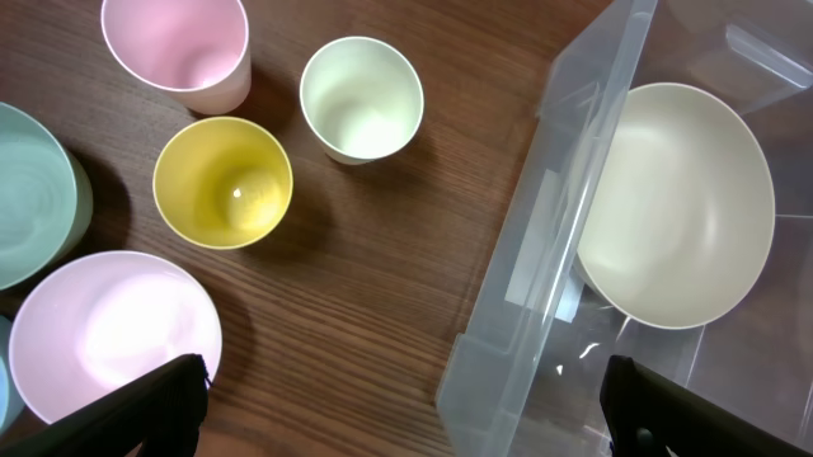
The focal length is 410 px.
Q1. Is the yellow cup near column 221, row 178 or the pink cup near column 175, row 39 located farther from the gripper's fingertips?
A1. The pink cup.

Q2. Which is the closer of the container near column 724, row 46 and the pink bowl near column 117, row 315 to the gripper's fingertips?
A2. The pink bowl.

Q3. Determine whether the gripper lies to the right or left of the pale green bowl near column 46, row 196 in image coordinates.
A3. Right.

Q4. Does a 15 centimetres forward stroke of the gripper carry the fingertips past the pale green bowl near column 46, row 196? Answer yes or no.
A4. No.

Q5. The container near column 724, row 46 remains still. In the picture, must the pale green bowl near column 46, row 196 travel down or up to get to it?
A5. Up.

